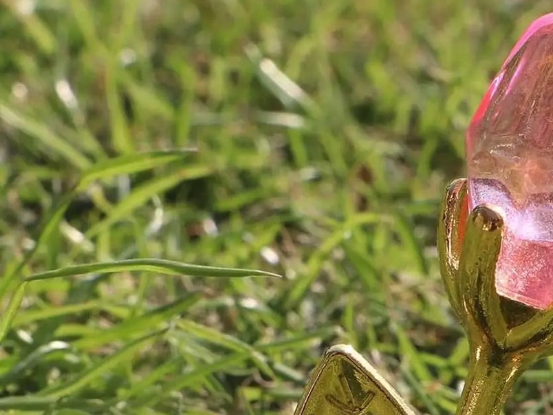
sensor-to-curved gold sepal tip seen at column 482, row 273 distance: 21.2cm.
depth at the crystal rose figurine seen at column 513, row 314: 21.4cm.
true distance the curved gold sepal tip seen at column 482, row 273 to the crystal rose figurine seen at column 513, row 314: 0.6cm.
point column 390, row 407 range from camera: 21.8cm.
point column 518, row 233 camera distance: 21.5cm.
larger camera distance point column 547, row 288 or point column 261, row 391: Point column 261, row 391.
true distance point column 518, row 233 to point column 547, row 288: 0.7cm.
